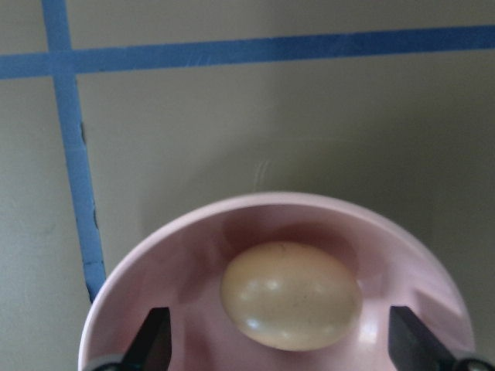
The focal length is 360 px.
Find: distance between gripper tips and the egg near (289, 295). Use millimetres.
28 millimetres
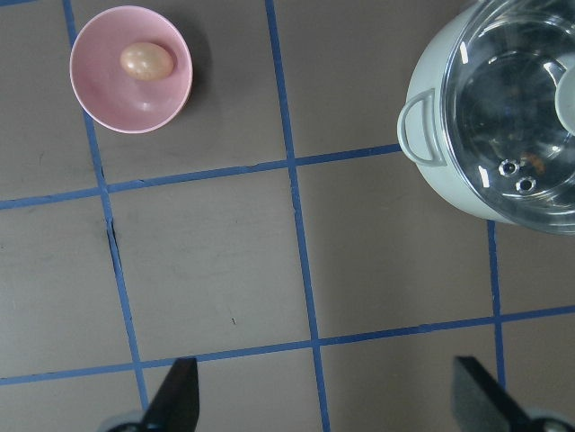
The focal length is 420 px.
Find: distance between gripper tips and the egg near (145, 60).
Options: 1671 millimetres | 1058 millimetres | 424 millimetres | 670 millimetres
424 millimetres
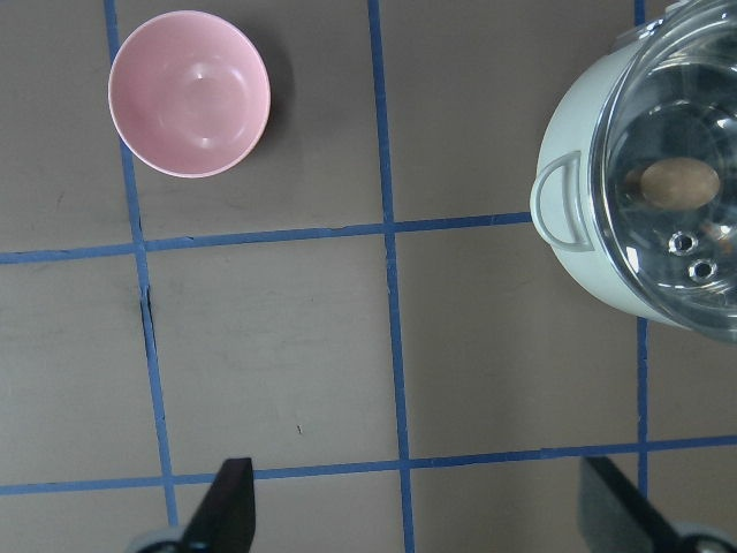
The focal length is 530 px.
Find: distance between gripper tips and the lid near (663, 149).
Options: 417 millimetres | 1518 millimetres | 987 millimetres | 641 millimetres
417 millimetres
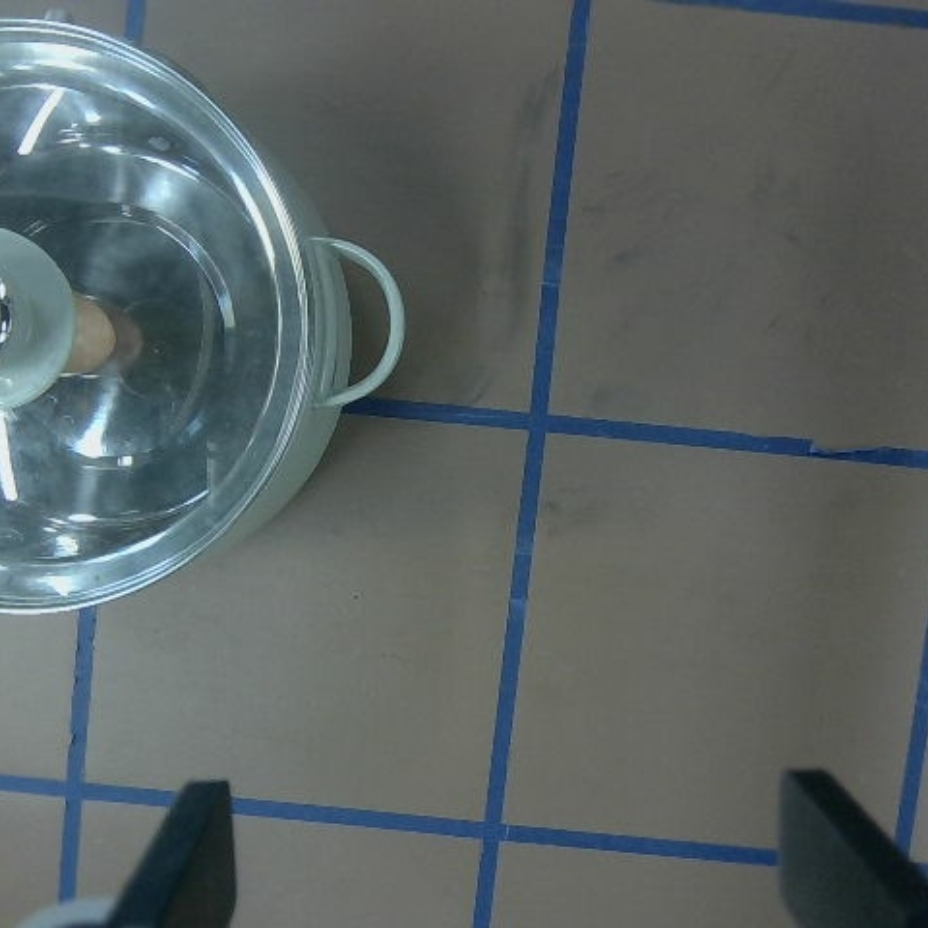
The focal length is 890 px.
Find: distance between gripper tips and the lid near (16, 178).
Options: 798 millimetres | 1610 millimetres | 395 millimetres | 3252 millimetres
395 millimetres
